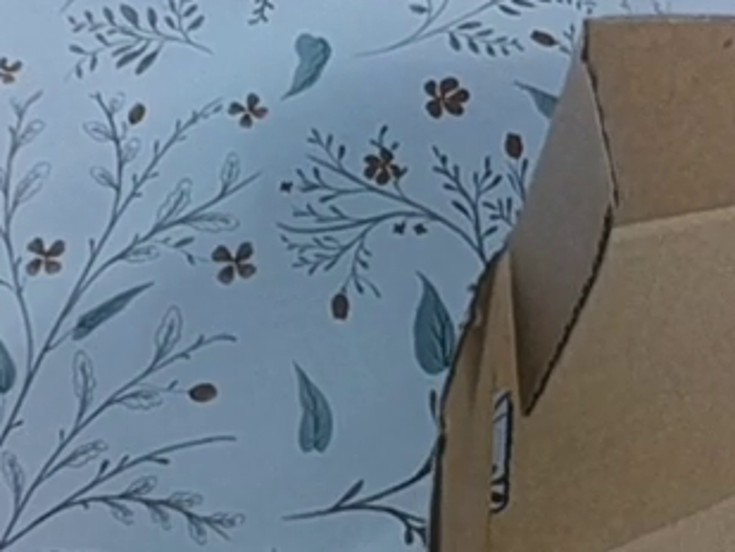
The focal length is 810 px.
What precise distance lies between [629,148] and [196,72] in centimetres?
18.2

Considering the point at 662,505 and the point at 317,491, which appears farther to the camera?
the point at 317,491

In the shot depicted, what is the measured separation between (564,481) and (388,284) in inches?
3.83

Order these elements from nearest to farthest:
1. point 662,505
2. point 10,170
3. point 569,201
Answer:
point 569,201, point 662,505, point 10,170

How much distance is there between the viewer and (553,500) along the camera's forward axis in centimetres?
17.7

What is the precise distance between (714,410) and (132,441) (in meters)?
0.163

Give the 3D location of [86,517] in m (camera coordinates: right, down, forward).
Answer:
(-0.084, 0.071, 0.223)

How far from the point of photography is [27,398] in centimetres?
23.3

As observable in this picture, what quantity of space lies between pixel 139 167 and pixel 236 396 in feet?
0.273

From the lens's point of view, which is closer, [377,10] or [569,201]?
[569,201]

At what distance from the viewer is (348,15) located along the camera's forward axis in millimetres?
286

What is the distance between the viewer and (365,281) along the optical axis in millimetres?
254

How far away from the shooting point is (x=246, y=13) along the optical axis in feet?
0.930

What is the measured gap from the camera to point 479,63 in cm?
28.4

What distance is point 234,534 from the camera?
22.5 cm

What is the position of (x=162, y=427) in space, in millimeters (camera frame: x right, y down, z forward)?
(-61, 45, 234)

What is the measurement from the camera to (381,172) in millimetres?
266

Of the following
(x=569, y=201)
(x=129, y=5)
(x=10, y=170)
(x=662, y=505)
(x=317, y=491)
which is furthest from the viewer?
(x=129, y=5)

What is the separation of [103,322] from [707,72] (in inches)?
7.41

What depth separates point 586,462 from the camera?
0.576ft

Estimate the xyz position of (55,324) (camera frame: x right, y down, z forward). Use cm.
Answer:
(-9.8, 1.5, 24.1)

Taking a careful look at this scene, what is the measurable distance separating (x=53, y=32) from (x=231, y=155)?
0.088m

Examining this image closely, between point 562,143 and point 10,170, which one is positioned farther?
point 10,170
